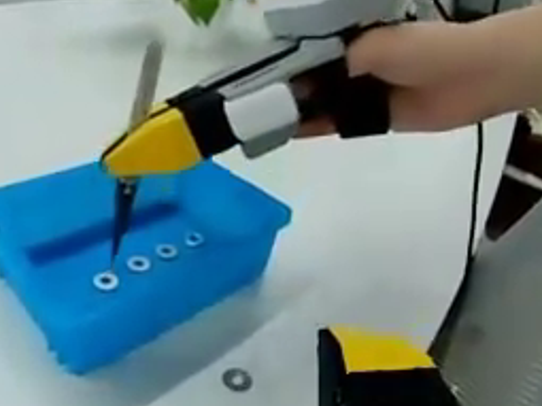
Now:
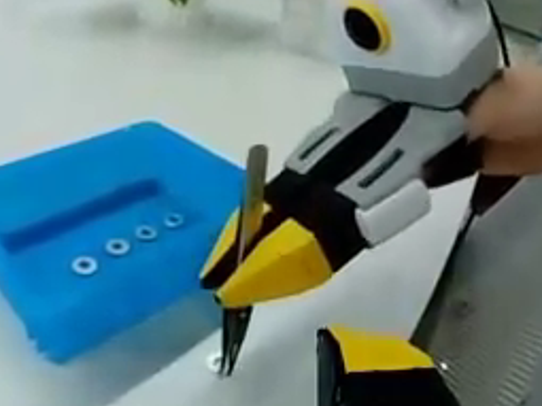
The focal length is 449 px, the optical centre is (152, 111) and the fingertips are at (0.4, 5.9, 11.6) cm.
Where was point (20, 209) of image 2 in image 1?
[44, 223]
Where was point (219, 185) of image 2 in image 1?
[240, 207]
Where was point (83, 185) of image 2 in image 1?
[106, 202]
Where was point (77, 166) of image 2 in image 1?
[100, 183]
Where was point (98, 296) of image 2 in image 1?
[119, 311]
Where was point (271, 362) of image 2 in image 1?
[284, 378]
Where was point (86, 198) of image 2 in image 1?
[108, 215]
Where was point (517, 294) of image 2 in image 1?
[528, 319]
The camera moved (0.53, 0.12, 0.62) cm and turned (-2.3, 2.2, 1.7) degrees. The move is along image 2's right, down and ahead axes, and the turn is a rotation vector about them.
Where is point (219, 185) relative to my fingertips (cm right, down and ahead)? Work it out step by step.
Same point in image 1: (240, 207)
Lens distortion: small
With the camera's turn undone = (240, 207) rotated by (2.3, -2.2, -1.7) degrees = (224, 185)
Disparity in x = 224 − 219 = 5 px, too small to triangulate
Estimated depth ≈ 30.5 cm
Right of the camera ≈ 4.7 cm
Down from the camera ≈ 5.1 cm
Offset = (right, down, depth) − fingertips = (4.7, 5.1, 30.5) − (0.4, 5.9, 11.6) = (4.3, -0.8, 18.9) cm
Would closing now pinch that exact spot? no
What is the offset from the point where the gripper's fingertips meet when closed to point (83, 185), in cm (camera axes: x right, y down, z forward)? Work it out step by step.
Same point in image 1: (106, 202)
Lens distortion: small
With the camera's turn undone = (106, 202) rotated by (2.3, -2.2, -1.7) degrees = (91, 185)
Disparity in x = 91 − 83 = 8 px, too small to triangulate
Estimated depth ≈ 31.5 cm
Right of the camera = (x − centre x) × depth / focal length = (83 − 152) × 31.5 / 449 = -4.8 cm
Down from the camera = (y − centre y) × depth / focal length = (185 − 111) × 31.5 / 449 = 5.2 cm
Offset = (right, down, depth) − fingertips = (-4.8, 5.2, 31.5) − (0.4, 5.9, 11.6) = (-5.2, -0.7, 19.9) cm
Would closing now pinch that exact spot? no
